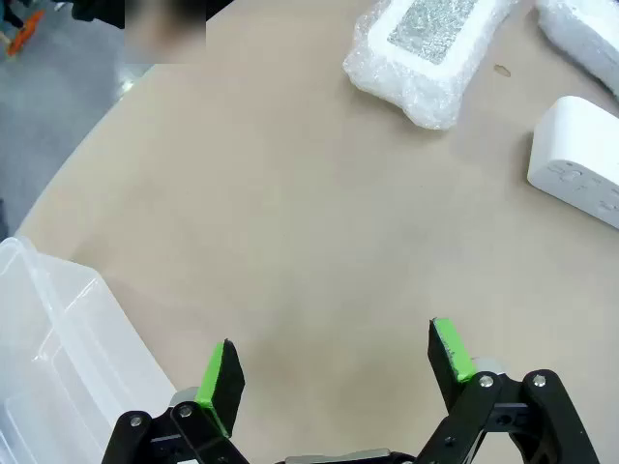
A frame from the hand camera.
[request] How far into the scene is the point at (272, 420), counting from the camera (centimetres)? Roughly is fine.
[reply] ~24 centimetres
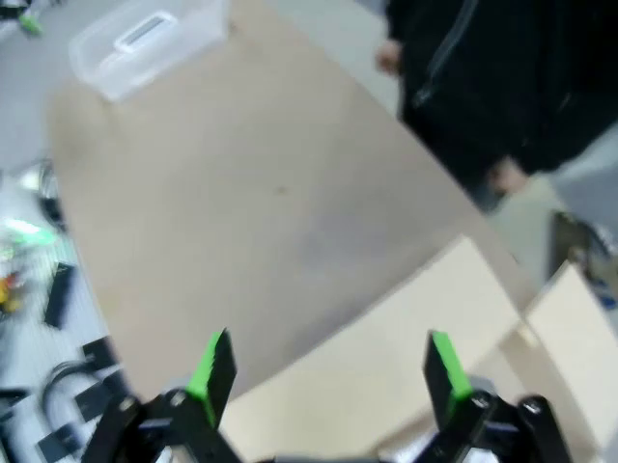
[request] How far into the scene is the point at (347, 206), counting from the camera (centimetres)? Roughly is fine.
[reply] ~52 centimetres
